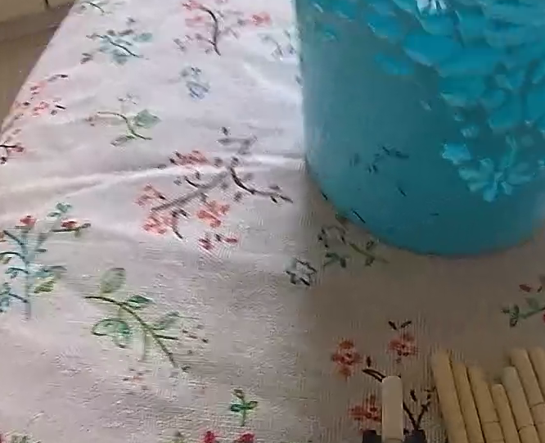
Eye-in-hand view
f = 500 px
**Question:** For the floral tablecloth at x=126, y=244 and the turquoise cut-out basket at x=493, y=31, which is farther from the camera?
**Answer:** The floral tablecloth

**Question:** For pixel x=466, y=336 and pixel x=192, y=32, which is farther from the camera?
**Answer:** Pixel x=192, y=32

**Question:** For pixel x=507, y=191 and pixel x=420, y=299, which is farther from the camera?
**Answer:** Pixel x=420, y=299

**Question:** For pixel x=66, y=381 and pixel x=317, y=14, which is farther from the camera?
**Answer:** Pixel x=66, y=381

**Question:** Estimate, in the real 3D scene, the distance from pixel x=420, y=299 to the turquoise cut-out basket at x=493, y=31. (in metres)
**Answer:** 0.091 metres

